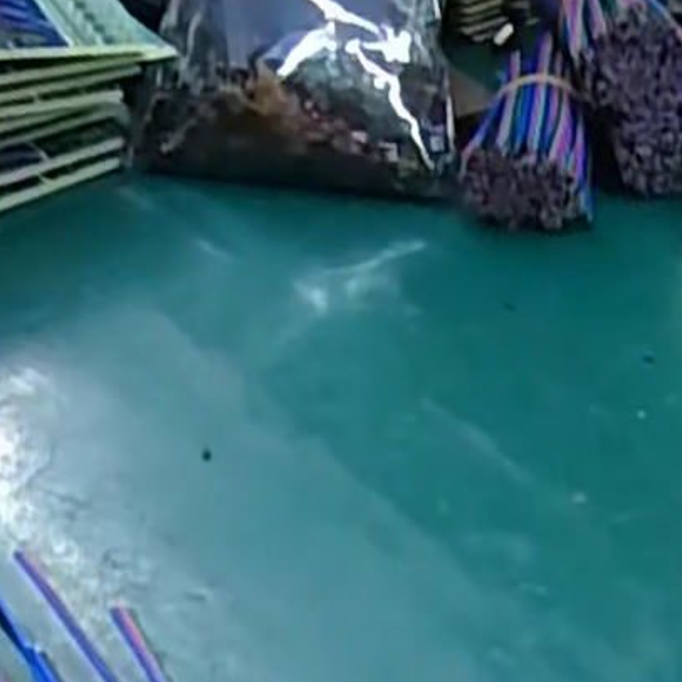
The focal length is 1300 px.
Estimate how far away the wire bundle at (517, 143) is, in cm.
50.8
